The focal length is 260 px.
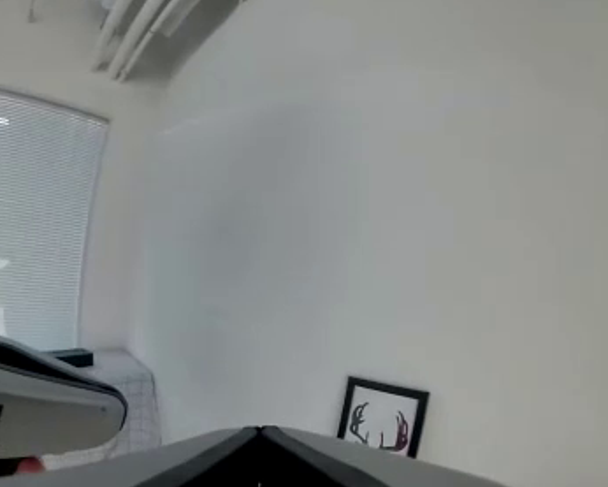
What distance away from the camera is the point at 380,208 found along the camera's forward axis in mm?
546

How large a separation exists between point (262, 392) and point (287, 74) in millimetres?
981

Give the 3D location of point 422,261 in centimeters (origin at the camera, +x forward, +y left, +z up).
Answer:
(47.2, -21.4, -2.7)

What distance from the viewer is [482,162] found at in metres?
0.44

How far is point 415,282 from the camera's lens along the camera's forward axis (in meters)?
0.47

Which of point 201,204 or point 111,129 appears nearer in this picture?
point 201,204

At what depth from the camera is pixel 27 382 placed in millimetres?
60

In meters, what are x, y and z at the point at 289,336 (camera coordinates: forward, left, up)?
(0.615, 0.033, -0.225)

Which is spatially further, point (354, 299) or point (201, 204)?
point (201, 204)

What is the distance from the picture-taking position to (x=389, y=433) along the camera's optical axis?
0.40 metres

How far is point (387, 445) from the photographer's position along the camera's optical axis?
1.259 feet

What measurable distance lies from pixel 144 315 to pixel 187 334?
532 mm

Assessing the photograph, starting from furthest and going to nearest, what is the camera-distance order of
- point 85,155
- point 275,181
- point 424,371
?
point 85,155, point 275,181, point 424,371

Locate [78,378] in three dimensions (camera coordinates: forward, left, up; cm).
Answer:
(8.9, 11.0, -6.2)

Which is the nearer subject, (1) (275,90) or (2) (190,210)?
(1) (275,90)

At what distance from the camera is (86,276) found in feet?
4.52

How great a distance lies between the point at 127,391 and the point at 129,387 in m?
0.02

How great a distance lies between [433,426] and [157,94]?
262.1cm

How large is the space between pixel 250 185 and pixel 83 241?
1.40 m

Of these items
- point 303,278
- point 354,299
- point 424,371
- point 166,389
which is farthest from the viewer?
point 166,389

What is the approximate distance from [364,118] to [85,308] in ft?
6.03

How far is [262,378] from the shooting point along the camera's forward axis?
0.64 metres

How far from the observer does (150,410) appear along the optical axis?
102.2 centimetres
